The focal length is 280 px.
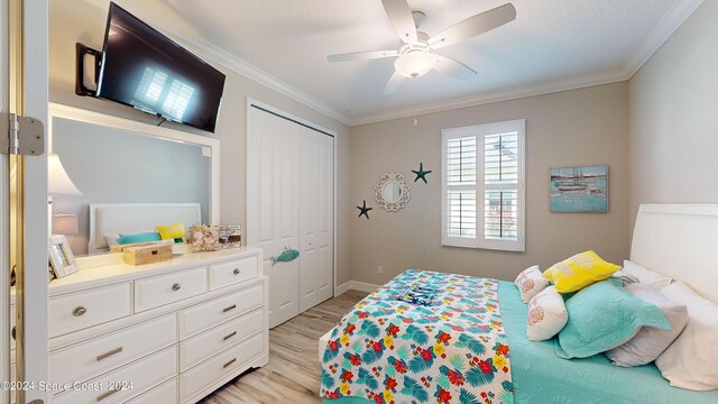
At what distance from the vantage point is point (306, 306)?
3.41m

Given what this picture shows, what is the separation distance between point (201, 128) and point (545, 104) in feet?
11.1

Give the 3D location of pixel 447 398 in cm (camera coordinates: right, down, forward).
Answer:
(46, 103, 145)

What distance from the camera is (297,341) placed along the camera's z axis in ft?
8.68

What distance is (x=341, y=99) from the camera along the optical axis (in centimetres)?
340

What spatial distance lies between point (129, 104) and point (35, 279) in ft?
4.79

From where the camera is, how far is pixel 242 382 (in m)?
2.04

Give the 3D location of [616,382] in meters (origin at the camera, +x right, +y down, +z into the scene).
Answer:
(1.12, 0.78, 1.20)

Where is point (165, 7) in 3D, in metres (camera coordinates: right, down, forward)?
(-1.28, -1.29, 1.82)

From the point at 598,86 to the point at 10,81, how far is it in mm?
3922

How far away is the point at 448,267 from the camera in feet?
11.4

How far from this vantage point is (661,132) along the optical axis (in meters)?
2.10

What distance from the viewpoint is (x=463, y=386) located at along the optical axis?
56.0 inches

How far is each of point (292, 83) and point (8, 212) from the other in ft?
8.80

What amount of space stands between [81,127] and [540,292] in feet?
10.1

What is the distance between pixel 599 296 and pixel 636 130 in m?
2.02

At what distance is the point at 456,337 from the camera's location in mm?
1522

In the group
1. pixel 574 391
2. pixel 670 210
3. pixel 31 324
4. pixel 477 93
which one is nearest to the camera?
pixel 31 324

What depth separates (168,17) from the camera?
1922mm

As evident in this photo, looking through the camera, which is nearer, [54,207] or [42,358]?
[42,358]

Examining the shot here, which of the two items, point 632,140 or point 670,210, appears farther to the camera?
point 632,140

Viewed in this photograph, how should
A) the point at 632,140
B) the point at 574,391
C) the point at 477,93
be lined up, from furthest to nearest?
the point at 477,93 > the point at 632,140 > the point at 574,391

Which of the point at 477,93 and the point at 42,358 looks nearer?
the point at 42,358
